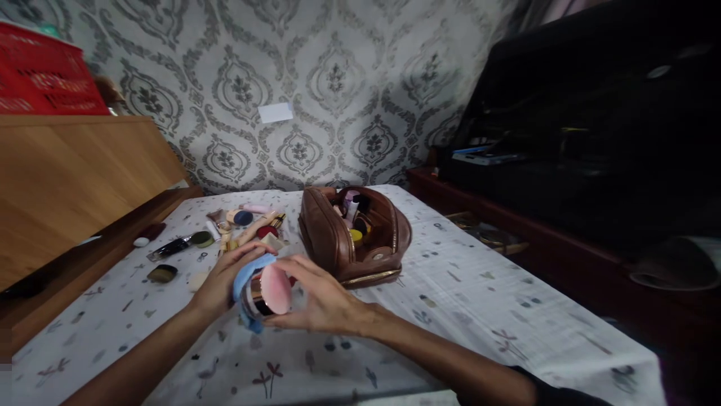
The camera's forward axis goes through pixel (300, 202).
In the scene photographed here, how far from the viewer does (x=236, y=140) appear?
77.8 cm

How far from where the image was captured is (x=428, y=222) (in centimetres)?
49.5

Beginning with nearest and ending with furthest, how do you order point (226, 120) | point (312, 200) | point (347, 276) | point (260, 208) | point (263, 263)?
point (263, 263)
point (347, 276)
point (312, 200)
point (260, 208)
point (226, 120)

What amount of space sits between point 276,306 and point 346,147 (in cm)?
82.8

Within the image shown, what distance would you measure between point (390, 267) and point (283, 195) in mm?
501

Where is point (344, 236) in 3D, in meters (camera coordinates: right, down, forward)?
(0.069, 0.071, 0.279)

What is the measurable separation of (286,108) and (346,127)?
0.267 metres

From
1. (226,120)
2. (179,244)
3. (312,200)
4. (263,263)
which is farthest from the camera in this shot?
(226,120)

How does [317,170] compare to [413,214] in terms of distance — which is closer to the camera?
[413,214]

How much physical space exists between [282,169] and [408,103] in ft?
2.082

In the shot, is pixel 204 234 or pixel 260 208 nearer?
pixel 204 234

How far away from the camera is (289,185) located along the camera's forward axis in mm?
933

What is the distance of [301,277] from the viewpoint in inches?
8.61

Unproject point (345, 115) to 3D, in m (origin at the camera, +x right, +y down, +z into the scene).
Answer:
(0.188, -0.477, 0.734)

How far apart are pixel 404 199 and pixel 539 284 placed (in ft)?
1.203

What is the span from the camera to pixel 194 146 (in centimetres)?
79.0

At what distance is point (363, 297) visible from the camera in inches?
12.55

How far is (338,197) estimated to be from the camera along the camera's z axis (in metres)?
0.516

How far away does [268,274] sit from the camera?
22.0 centimetres

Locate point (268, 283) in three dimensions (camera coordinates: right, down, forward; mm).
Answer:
(-37, 127, 210)

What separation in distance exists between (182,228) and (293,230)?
38.4cm

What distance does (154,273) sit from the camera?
1.285 ft
